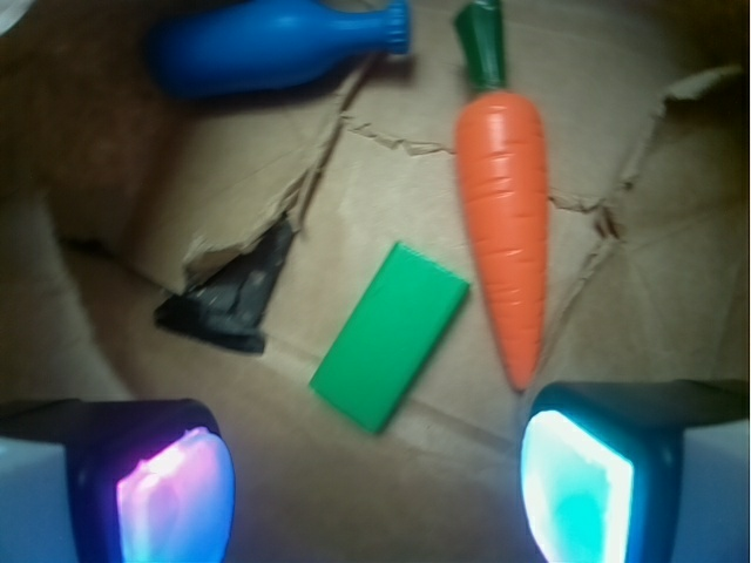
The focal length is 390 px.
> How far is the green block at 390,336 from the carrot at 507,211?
approximately 0.053 m
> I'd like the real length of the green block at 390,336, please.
approximately 0.059 m
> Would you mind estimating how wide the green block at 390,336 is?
approximately 0.029 m
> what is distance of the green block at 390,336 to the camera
approximately 0.129 m
